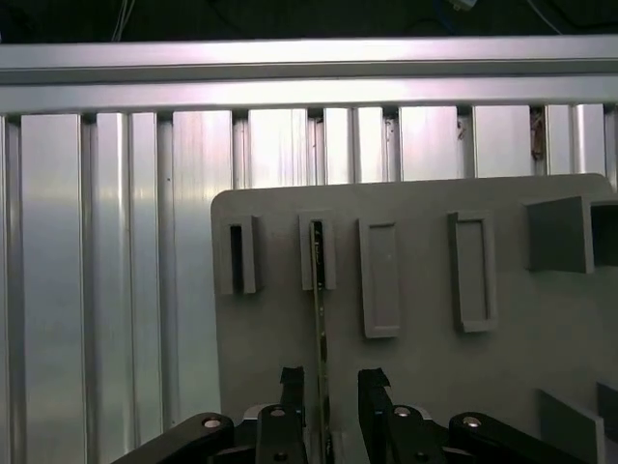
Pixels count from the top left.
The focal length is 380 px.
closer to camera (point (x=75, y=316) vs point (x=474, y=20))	point (x=75, y=316)
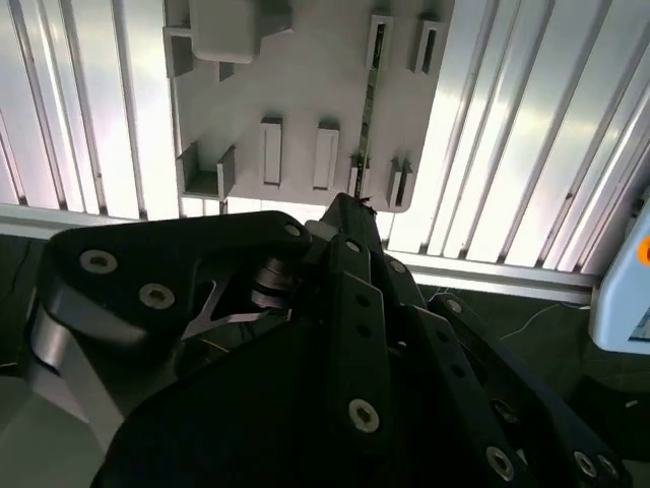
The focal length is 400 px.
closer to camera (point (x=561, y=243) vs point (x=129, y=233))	point (x=129, y=233)
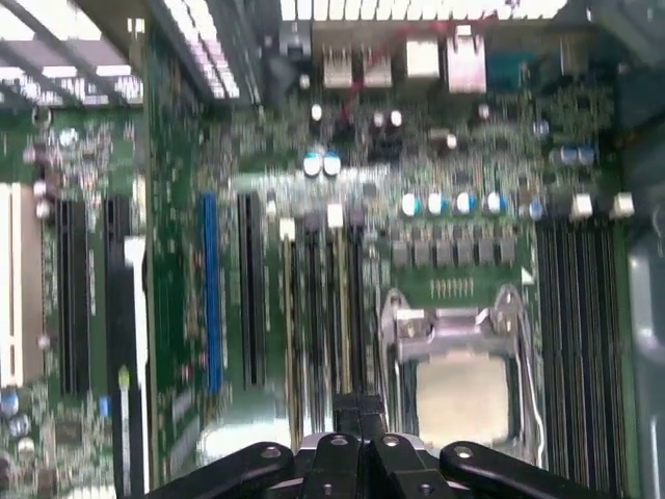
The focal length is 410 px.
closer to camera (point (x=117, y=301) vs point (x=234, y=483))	point (x=234, y=483)
